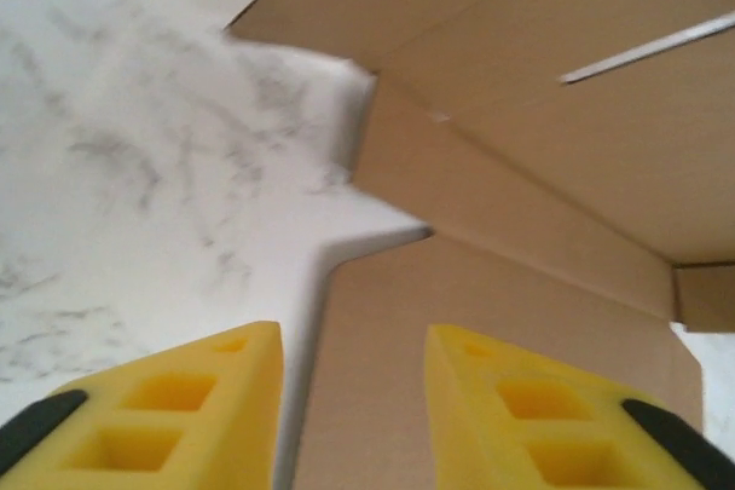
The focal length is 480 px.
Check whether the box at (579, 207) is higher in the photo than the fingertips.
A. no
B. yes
B

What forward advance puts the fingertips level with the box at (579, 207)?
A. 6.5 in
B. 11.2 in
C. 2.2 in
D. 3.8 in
A

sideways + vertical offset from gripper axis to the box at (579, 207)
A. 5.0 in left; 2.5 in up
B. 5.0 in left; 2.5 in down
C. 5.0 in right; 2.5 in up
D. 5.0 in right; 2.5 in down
D

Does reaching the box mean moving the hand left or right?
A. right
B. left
A

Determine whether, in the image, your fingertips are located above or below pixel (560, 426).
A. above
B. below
A

